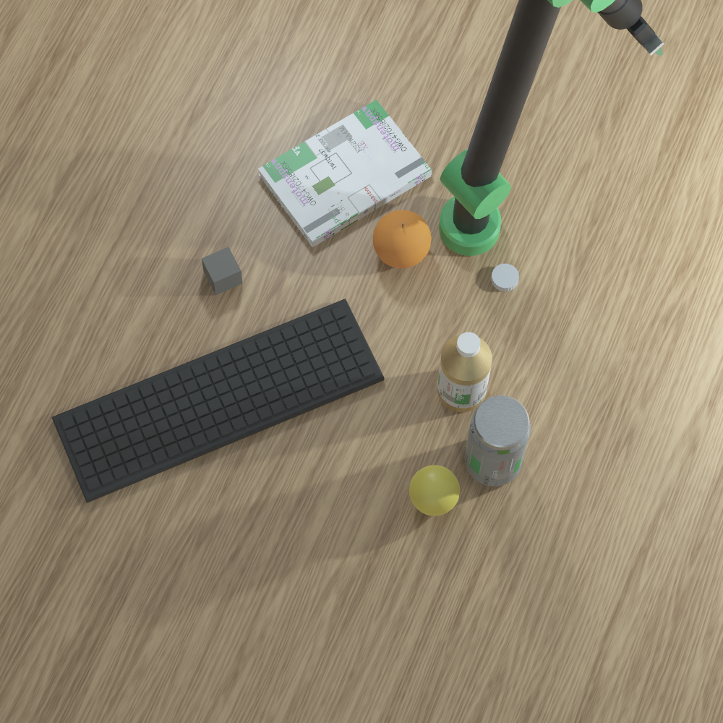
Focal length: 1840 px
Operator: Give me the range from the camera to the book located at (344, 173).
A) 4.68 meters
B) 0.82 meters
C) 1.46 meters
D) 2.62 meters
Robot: D
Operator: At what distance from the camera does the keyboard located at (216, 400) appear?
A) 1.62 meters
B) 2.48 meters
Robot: B
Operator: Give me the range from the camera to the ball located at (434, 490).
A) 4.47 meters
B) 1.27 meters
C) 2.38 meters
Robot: C
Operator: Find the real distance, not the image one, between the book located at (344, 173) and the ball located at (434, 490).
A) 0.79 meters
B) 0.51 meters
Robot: B
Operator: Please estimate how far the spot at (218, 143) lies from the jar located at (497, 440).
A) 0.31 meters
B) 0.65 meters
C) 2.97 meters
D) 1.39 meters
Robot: B
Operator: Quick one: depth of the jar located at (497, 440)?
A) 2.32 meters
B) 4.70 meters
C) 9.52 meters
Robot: A
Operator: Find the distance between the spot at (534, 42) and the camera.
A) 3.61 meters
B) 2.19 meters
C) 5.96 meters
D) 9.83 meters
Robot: B
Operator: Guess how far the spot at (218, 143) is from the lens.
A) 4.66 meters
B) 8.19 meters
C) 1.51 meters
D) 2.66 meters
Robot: D
